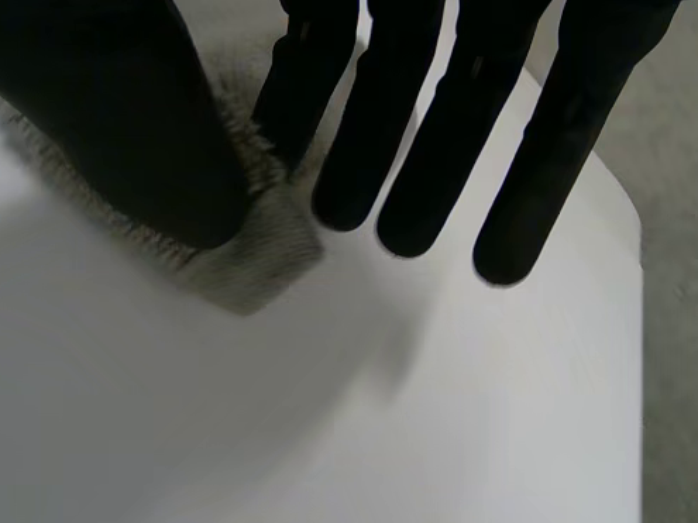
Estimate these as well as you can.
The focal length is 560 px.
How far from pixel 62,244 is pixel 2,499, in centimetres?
Approximately 5.5 cm.
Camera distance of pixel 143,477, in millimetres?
Approximately 106 mm.
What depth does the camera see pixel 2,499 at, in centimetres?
Approximately 8.9 cm.
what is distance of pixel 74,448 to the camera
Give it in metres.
Approximately 0.100 m.
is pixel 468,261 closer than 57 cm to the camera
Yes.
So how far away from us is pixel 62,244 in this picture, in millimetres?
Approximately 121 mm.
